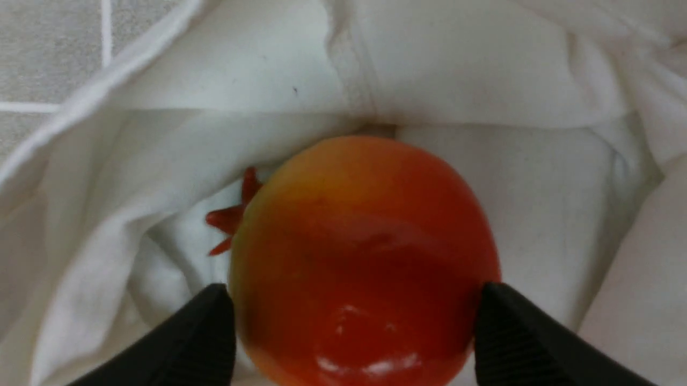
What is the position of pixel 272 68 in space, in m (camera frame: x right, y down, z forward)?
(-0.021, -0.037, 0.137)

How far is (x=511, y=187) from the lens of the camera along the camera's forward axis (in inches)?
6.82

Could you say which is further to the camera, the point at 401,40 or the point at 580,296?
the point at 580,296

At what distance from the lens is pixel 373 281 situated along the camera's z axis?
0.331 ft

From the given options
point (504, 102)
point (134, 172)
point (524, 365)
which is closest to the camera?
point (524, 365)

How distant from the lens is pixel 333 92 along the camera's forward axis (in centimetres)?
14.7

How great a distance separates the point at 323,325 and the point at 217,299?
0.079 feet

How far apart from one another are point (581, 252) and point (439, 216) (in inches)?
3.48

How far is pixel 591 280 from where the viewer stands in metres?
0.17

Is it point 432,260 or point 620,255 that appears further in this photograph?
point 620,255

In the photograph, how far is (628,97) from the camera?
14.5cm

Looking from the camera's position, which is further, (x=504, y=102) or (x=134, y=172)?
(x=504, y=102)

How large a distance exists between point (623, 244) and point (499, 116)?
63mm

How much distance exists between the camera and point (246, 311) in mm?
109

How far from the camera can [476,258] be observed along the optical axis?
0.11m

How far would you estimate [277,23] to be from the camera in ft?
0.43

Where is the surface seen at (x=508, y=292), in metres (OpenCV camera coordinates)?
(0.036, 0.021, 0.108)

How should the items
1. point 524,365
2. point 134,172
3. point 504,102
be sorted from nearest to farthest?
point 524,365 < point 134,172 < point 504,102

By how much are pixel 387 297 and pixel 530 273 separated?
0.296 ft

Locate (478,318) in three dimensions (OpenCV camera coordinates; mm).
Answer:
(31, 28, 114)

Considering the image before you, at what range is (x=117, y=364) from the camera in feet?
0.26

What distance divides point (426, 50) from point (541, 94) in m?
0.04
